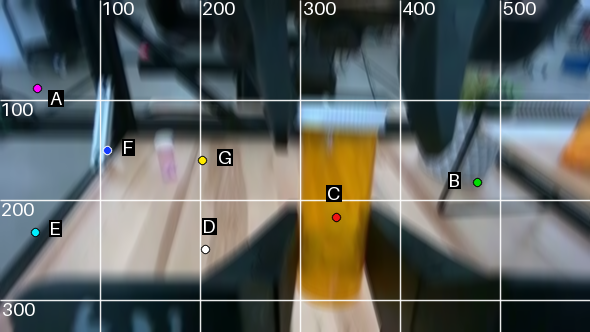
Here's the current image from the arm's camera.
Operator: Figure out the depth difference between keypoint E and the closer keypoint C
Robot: 0.274 metres
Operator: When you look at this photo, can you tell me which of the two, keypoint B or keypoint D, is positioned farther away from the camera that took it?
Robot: Keypoint B
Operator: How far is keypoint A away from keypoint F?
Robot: 3.352 metres
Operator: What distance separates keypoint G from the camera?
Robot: 0.529 metres
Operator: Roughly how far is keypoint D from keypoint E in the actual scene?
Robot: 0.209 metres
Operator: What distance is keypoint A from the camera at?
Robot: 2.888 metres
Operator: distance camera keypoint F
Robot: 0.504 metres
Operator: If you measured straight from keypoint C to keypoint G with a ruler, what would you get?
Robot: 0.479 metres
